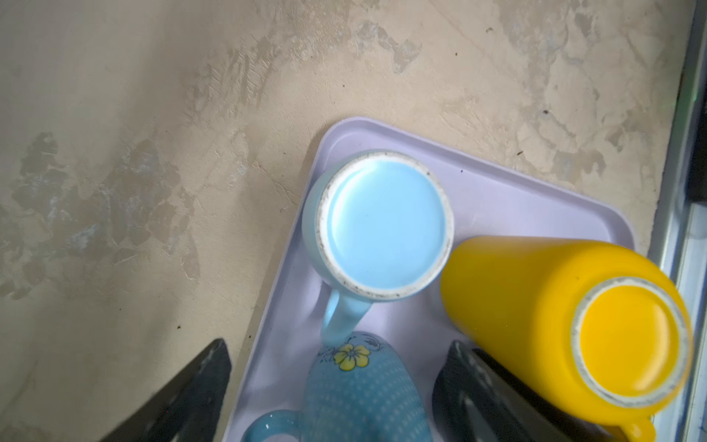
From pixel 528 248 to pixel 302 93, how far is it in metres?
0.190

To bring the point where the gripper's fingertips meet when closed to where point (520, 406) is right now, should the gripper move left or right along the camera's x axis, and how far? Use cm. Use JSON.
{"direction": "right", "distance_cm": 4.5}

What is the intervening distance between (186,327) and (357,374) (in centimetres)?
13.9

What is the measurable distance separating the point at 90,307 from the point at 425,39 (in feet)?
1.119

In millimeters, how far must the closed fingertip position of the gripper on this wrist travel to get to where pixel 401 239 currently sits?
48

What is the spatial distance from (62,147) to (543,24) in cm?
41.8

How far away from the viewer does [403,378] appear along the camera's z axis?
13.9 centimetres

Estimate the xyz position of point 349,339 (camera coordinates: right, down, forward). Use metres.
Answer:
(0.005, 0.083, 0.177)

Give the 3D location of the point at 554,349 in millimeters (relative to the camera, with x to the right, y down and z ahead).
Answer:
(91, 54, 106)

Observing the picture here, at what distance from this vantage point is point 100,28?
0.205m

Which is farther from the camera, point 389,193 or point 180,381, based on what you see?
point 389,193

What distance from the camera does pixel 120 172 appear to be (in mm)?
199

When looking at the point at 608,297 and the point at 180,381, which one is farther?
the point at 608,297

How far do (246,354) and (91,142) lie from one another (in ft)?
0.660

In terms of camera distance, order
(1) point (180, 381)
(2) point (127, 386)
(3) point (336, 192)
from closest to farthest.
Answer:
(1) point (180, 381), (3) point (336, 192), (2) point (127, 386)

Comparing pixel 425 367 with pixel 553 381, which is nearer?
pixel 553 381

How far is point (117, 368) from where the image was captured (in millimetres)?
189

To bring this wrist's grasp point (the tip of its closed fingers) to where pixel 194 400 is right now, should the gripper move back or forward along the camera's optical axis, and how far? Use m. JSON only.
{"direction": "back", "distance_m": 0.026}

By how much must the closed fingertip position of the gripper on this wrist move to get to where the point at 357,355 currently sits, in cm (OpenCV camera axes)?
(1.0, 3.3, 6.0)

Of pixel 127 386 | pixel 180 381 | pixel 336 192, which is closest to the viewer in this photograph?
pixel 180 381

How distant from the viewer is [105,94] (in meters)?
0.202

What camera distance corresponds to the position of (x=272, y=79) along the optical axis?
0.208 metres

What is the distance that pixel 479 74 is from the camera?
215mm

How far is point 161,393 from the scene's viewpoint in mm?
63

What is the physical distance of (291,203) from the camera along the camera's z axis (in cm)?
20.1

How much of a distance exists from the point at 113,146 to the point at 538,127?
1.164 ft

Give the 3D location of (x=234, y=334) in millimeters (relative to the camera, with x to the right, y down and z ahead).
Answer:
(-83, 88, 193)
